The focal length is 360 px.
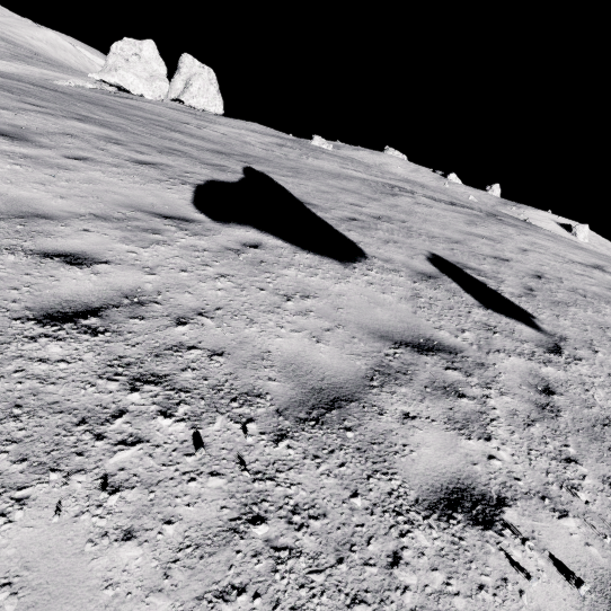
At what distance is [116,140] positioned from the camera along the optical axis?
890cm

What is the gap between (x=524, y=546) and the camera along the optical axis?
89.5 inches

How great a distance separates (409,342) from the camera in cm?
414

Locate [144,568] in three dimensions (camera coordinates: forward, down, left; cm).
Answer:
(163, 119, 73)

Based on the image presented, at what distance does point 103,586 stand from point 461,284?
6381 mm

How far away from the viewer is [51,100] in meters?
11.0

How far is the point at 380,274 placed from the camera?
5.79 metres

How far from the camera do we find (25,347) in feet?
8.27

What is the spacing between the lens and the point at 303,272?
5.02m

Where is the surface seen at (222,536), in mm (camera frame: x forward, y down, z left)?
(1834, 1171, 421)

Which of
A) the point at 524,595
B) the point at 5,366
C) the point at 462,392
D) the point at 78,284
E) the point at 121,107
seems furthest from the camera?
the point at 121,107

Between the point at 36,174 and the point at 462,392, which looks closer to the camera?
the point at 462,392

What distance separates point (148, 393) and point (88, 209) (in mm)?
3562

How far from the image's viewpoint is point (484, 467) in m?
2.76

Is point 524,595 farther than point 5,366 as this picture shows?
No

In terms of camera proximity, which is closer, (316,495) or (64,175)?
(316,495)

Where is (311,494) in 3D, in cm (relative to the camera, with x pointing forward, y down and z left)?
(217, 113, -4)

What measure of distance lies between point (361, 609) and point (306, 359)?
1874 millimetres

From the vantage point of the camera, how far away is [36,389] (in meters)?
2.26

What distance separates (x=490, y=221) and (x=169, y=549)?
15761 millimetres

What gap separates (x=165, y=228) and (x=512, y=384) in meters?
4.75

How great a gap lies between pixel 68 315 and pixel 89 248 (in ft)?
4.31

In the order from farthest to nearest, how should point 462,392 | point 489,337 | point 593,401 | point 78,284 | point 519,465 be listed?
point 489,337 → point 593,401 → point 462,392 → point 78,284 → point 519,465
